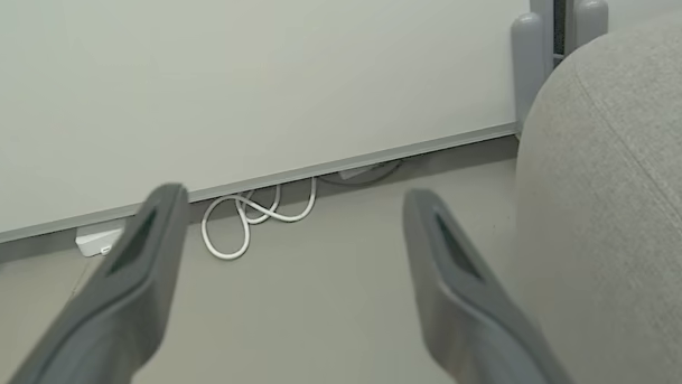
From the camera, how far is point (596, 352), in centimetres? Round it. 34
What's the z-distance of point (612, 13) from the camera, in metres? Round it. 0.72
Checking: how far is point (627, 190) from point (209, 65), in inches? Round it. 22
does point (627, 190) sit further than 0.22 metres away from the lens yes
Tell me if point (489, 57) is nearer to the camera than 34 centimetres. no
